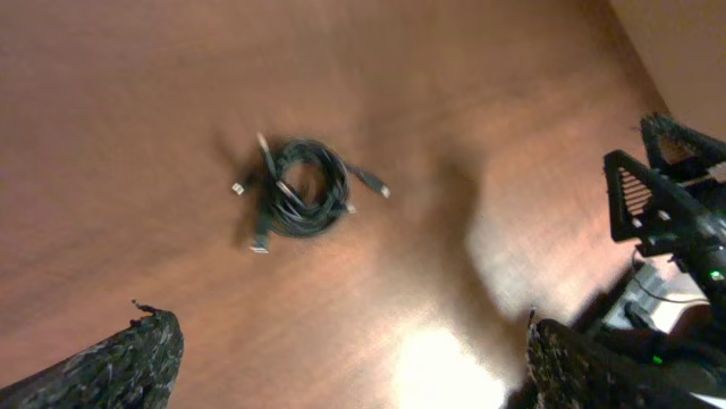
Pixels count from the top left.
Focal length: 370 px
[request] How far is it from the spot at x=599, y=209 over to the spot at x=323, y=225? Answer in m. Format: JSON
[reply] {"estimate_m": 0.465}
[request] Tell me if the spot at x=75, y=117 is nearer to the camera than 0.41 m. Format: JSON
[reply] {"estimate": true}
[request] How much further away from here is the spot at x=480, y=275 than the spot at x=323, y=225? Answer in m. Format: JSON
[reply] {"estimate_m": 0.078}
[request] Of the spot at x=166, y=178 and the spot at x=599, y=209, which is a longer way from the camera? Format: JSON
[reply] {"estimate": "spot at x=599, y=209"}
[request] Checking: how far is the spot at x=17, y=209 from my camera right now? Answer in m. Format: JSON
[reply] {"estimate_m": 0.267}
